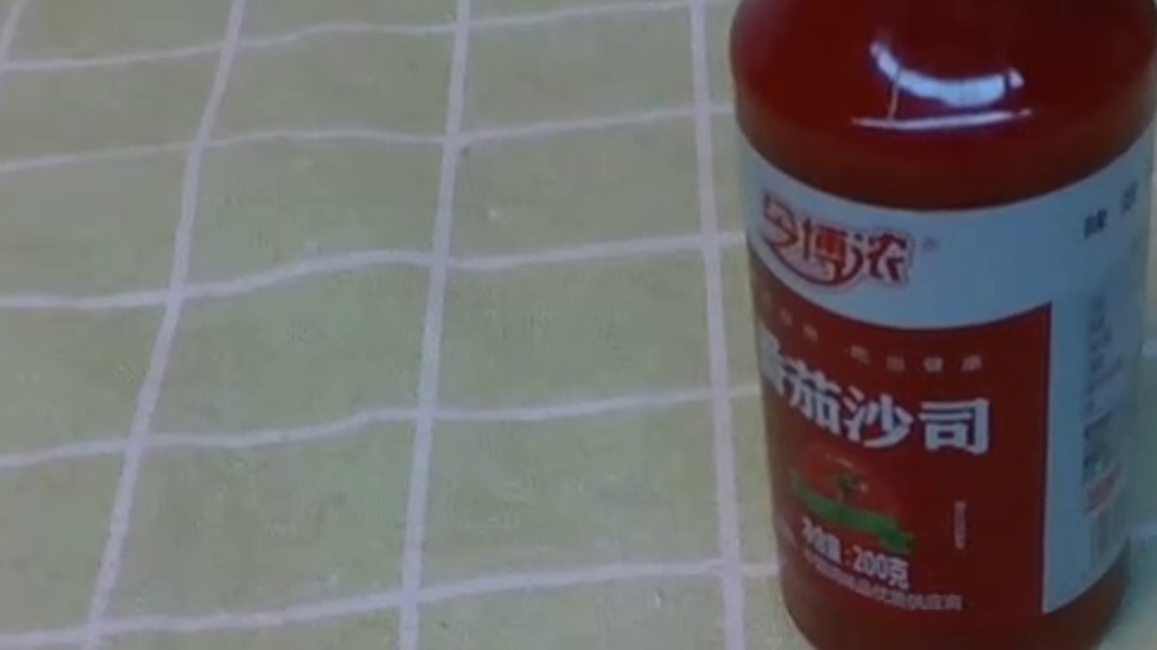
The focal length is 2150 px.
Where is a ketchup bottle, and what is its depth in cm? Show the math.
Location: (947, 37)
Endpoints: (737, 100), (1153, 100)
Apparent size = 1153 - 737 = 416 px
True size ≈ 4.7 cm
Distance from the camera = focal length * true size / apparent size = 2150 * 4.7 / 416 = 24.3 cm
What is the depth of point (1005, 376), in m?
0.253
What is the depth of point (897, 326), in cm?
25.0
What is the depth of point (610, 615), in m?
0.312
